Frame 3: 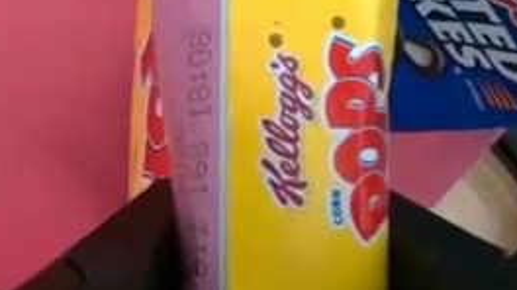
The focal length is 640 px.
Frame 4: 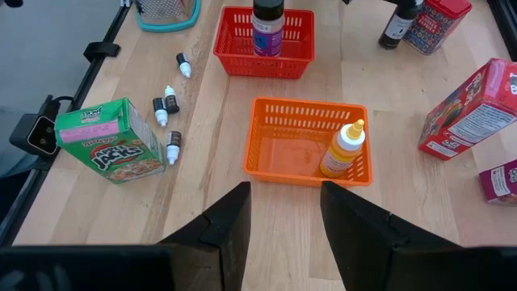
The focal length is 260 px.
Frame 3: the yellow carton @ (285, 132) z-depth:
77 mm
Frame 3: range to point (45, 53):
204 mm
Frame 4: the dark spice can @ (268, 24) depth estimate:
378 mm
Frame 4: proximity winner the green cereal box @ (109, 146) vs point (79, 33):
the green cereal box @ (109, 146)
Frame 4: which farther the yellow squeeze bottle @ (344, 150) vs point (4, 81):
point (4, 81)
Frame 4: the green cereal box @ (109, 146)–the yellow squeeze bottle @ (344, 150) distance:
257 mm
